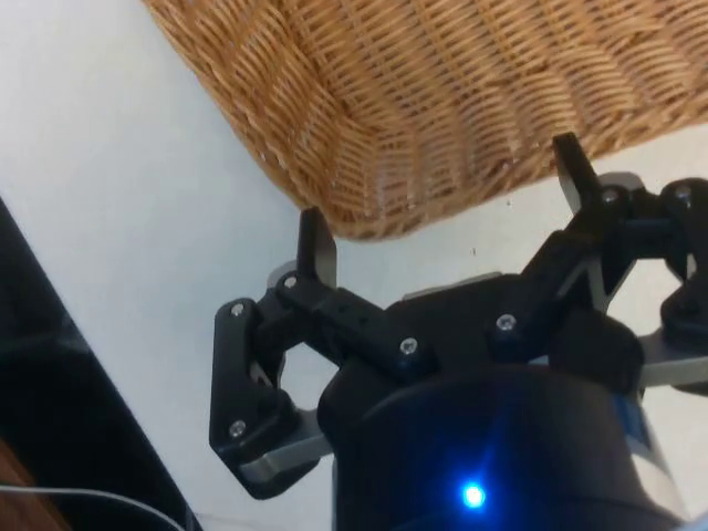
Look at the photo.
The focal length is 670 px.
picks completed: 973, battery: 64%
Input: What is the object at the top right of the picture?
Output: It is a woven wicker basket.
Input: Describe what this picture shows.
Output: A black robot gripper with its two fingers apart is in front of a tan wicker basket on a white surface.
Input: does the camera sit more than 60 cm from point (x=544, y=42)
Output: No
Input: If I'm looking through this camera, how far away is point (x=247, y=513)?
Output: Along the camera's viewing axis, point (x=247, y=513) is 63.7 cm out.
Input: Tell me how far into the scene point (x=340, y=81) sits, measured from the camera.
Output: The depth at point (x=340, y=81) is 33.3 cm.
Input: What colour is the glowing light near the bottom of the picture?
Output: Bright blue.
Input: what is distance of the basket at (x=444, y=100) to the camera
Output: The distance between the lens and the basket at (x=444, y=100) is 33.5 cm.
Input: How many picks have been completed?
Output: 973 picks
